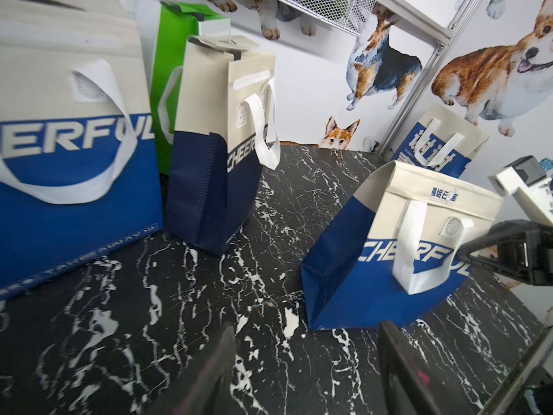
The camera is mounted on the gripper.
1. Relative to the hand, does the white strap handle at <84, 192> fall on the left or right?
Left.
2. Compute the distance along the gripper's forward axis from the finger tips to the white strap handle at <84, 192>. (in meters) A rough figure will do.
Roughly 0.16 meters.
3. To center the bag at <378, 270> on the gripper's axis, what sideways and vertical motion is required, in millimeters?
Right 88 millimeters and down 114 millimeters.
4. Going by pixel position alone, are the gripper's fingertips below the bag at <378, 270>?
Yes.
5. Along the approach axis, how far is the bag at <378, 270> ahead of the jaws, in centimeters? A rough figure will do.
Roughly 16 centimeters.
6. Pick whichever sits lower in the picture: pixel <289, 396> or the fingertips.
Pixel <289, 396>.
